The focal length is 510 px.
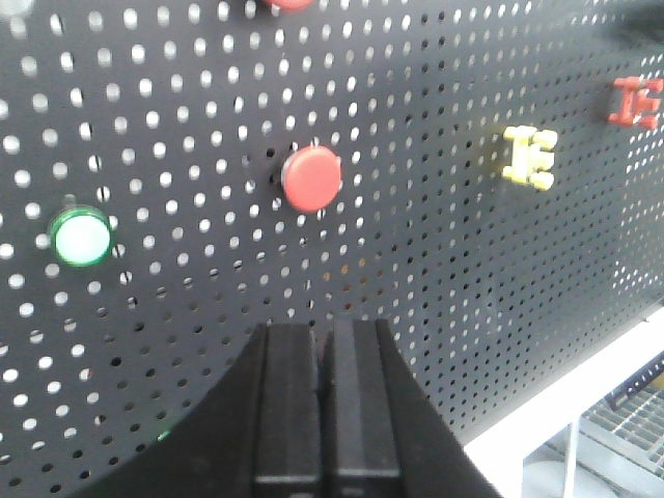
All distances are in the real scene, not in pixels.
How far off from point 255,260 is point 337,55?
0.136m

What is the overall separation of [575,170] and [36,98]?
45.3 cm

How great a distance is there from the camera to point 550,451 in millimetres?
1492

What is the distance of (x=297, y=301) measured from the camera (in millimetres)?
343

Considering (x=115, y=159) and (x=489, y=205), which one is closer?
(x=115, y=159)

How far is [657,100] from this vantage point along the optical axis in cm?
46.9

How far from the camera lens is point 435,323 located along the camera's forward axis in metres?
0.434

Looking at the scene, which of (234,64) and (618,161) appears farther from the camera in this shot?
(618,161)

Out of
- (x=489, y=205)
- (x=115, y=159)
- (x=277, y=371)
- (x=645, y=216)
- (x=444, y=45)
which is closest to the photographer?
(x=277, y=371)

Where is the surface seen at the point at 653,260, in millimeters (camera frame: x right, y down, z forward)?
(419, 43, 647)

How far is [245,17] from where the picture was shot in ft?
0.899

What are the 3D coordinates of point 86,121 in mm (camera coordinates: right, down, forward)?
(-112, -50, 246)

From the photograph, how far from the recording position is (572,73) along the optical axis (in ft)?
1.472

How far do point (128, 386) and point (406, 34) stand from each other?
0.277 meters

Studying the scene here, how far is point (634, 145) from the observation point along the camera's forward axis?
1.773 ft

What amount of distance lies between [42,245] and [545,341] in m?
0.495

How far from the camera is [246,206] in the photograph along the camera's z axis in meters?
0.304

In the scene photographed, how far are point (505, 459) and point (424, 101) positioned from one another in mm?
380

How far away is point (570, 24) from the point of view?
42.9 cm

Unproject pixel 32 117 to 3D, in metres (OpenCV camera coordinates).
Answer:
(-0.131, -0.050, 0.234)

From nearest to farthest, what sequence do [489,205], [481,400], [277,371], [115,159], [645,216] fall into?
1. [277,371]
2. [115,159]
3. [489,205]
4. [481,400]
5. [645,216]

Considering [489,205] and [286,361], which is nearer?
[286,361]

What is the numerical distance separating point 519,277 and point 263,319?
27.4 centimetres
